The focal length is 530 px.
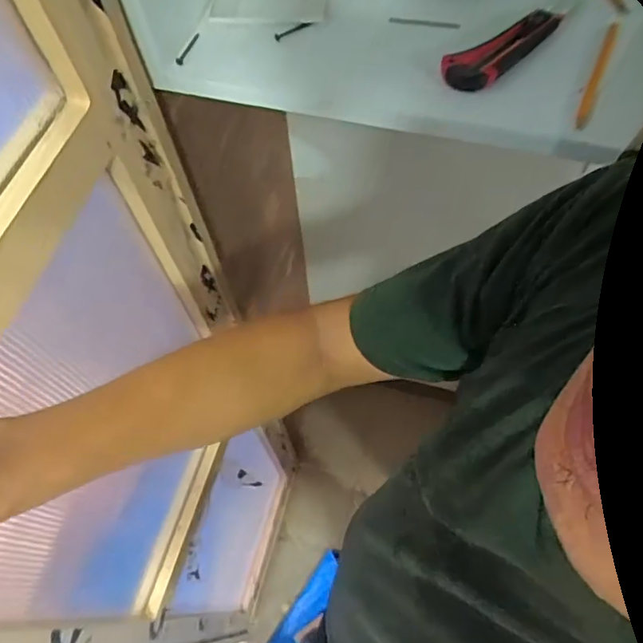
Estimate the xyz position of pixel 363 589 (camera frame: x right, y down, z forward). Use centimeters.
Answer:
(3.0, 19.1, 37.5)

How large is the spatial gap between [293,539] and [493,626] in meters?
1.55

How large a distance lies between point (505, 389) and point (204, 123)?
0.52 meters

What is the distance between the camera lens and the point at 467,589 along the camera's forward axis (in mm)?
261

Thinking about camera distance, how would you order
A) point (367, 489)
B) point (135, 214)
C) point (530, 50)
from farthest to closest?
point (367, 489) > point (135, 214) > point (530, 50)

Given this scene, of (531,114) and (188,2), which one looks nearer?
(531,114)

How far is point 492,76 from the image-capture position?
0.45 metres

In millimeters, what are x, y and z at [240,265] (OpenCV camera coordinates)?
(-162, -112, 1051)

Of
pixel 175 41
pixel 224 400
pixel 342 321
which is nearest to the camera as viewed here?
pixel 224 400

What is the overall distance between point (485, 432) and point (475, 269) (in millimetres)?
103

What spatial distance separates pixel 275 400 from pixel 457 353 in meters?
0.15

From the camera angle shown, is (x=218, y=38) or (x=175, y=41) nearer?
(x=218, y=38)

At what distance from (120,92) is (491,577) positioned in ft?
1.54

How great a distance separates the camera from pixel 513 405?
269mm

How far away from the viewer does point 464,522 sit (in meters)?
0.28

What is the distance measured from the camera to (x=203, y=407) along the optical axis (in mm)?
369

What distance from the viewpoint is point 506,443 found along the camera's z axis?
10.53 inches

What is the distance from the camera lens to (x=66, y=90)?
42.1 centimetres

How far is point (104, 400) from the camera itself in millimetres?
344

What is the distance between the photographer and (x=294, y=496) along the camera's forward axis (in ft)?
5.56

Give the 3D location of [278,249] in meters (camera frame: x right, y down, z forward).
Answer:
(-0.092, -0.155, 1.127)

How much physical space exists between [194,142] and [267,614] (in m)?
1.44
